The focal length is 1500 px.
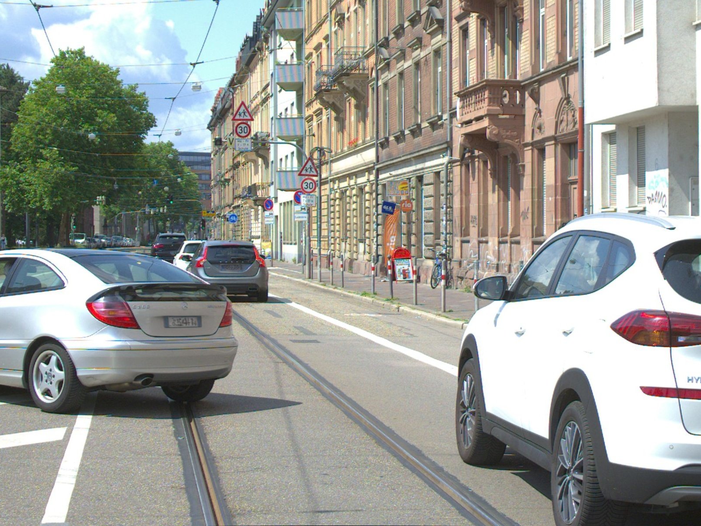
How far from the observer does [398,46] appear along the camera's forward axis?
52567 mm

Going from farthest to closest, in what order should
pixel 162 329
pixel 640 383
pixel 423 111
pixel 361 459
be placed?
pixel 423 111 → pixel 162 329 → pixel 361 459 → pixel 640 383

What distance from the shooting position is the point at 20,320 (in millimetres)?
13150

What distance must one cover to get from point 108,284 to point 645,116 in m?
15.0

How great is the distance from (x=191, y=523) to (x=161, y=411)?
518 cm

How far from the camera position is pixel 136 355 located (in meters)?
12.2

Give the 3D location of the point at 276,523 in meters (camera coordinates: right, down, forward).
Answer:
(-0.39, 1.37, 7.97)

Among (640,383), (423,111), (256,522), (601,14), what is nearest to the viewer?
(640,383)

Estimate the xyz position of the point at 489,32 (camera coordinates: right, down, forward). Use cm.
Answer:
(355, -584, 3832)

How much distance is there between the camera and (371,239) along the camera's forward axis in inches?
2348

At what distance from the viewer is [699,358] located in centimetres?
635

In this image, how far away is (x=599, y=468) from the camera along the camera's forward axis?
7.02 metres

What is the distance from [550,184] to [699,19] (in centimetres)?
1020

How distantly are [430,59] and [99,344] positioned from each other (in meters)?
35.3

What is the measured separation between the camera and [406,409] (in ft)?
43.5

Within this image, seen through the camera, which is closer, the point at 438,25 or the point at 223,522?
the point at 223,522

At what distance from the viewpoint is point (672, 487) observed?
20.8 ft

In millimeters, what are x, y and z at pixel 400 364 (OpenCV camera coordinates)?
(602, 1213, 18088)

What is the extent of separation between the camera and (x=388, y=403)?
541 inches

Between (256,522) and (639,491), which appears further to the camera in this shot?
(256,522)

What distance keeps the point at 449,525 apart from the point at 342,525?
1.89ft

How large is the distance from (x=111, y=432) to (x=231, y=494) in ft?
9.18

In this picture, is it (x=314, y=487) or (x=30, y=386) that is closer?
(x=314, y=487)
